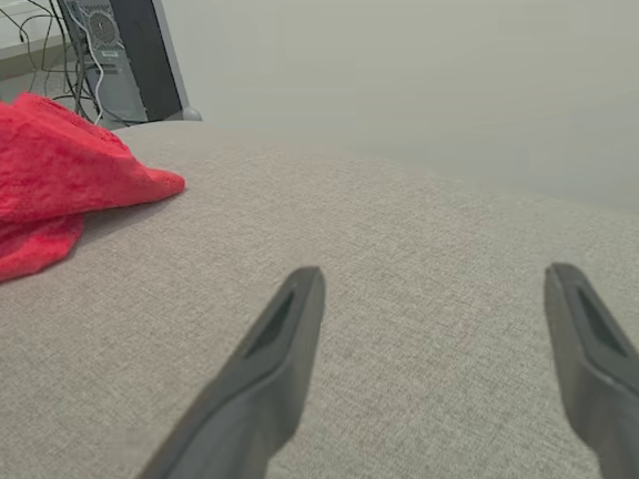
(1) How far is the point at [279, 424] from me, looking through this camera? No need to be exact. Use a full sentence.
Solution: The point at [279, 424] sits 9 centimetres from the camera.
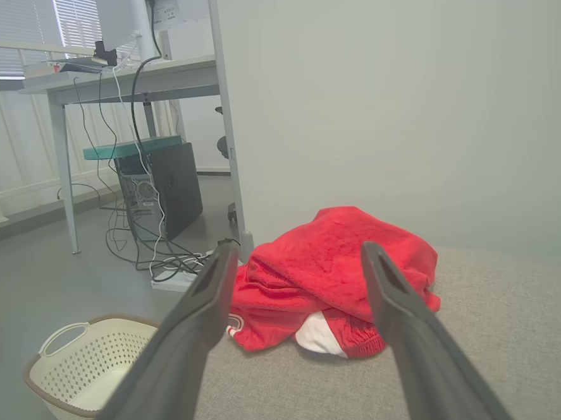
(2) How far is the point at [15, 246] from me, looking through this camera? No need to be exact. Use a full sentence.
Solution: The point at [15, 246] sits 181 centimetres from the camera.
